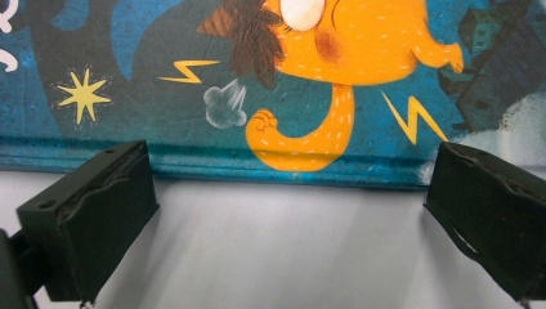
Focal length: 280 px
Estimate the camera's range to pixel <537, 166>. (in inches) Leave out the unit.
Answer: 3.5
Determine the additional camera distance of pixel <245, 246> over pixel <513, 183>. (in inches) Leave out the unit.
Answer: 1.2
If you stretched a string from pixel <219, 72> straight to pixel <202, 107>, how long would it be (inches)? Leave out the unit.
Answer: 0.6
